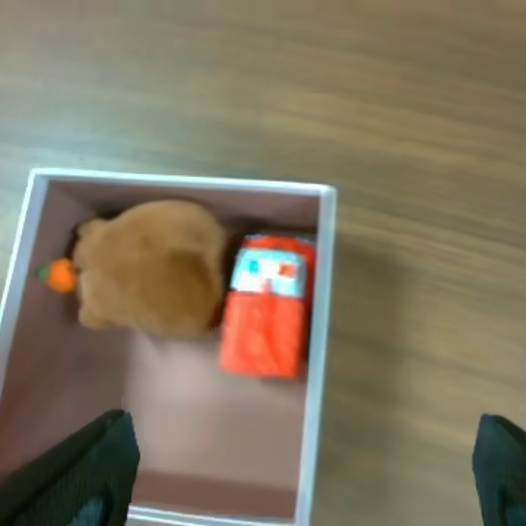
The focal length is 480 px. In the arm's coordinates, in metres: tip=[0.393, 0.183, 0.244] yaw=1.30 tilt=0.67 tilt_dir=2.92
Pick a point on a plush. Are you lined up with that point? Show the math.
Plush: at (149, 266)
Spot straight below the gripper: (318, 392)
Gap right in the picture ≈ -0.103 m
Gap up in the picture ≈ 0.076 m
Picture right, in the arm's axes = (cos(yaw), sin(yaw)) = (cos(1.30), sin(1.30)) = (0.267, 0.964)
Picture up, in the arm's axes = (-sin(yaw), cos(yaw)) = (-0.964, 0.267)
Move = gap right × picture right + gap up × picture up = -0.103 × (0.267, 0.964) + 0.076 × (-0.964, 0.267) = (-0.101, -0.079) m
Goal = tip + move = (0.393, 0.183) + (-0.101, -0.079) = (0.292, 0.104) m
Length of the move = √((-0.101)² + (-0.079)²) = 0.128 m
Lined up (within 0.02 m)? 0.128 ≥ 0.02, so no
